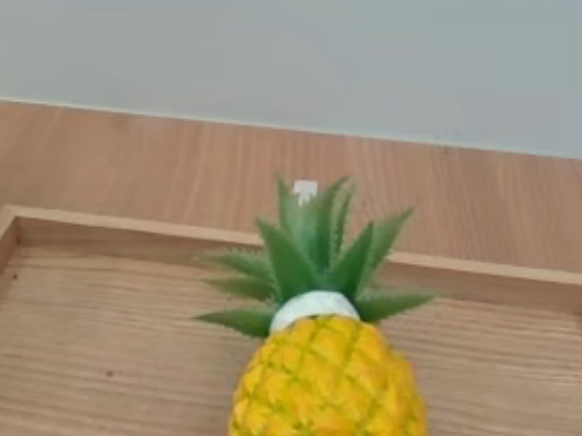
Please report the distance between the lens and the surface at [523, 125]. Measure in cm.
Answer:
Around 47.5 centimeters.
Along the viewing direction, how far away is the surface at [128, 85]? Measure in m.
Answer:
I'd say 0.477 meters.
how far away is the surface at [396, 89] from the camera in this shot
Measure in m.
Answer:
Approximately 0.468 meters.
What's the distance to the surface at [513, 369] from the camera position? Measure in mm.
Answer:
Maybe 313 millimeters.
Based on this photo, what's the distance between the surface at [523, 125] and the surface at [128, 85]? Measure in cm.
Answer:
approx 22.6 centimeters
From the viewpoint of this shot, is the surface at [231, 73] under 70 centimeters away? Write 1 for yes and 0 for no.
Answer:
1
